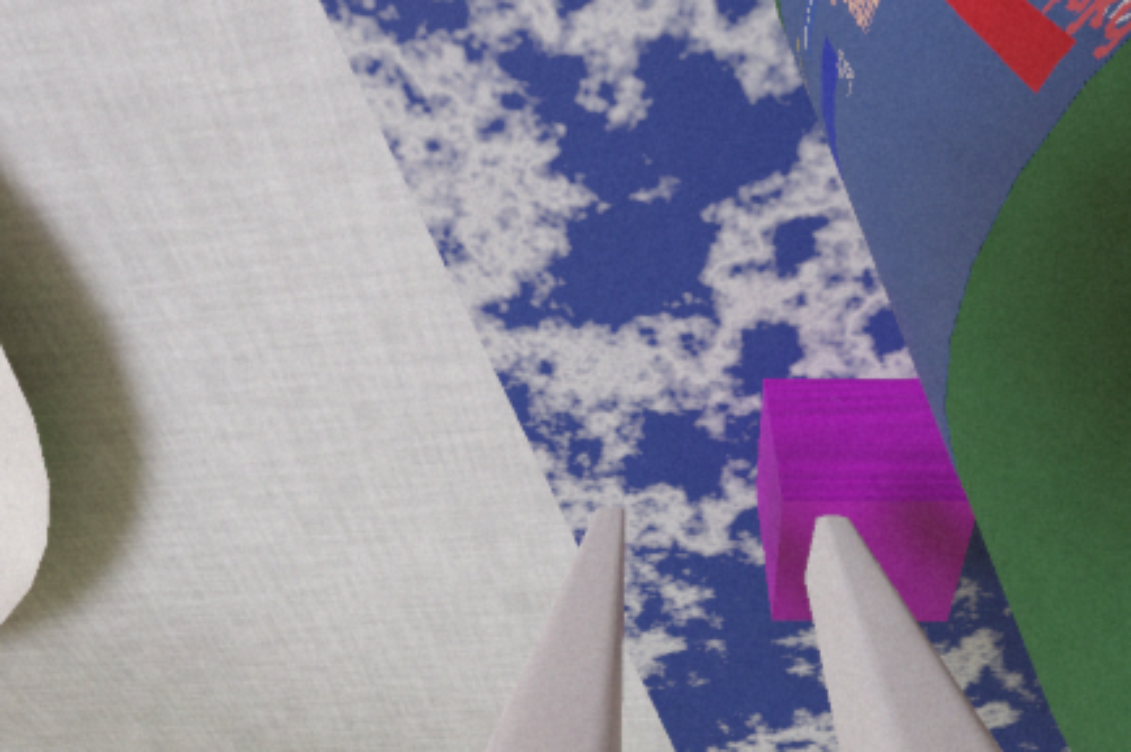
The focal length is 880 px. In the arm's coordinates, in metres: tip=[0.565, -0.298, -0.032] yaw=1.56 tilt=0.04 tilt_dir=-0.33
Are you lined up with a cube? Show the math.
Cube: at (863, 476)
Going straight down, the gripper lands at: (700, 307)
Offset right in the picture ≈ 0.030 m
Offset up in the picture ≈ -0.017 m
Picture right, in the arm's axes = (cos(yaw), sin(yaw)) = (cos(1.56), sin(1.56)) = (0.011, 1.000)
Picture up, in the arm's axes = (-sin(yaw), cos(yaw)) = (-1.000, 0.011)
Move = offset right × picture right + offset up × picture up = 0.030 × (0.011, 1.000) + (-0.017) × (-1.000, 0.011) = (0.017, 0.030) m
Target = tip + move = (0.565, -0.298) + (0.017, 0.030) = (0.582, -0.268) m
Distance to move = √(0.017² + 0.030²) = 0.034 m
Lined up (within 0.02 m)? 0.034 ≥ 0.02, so no
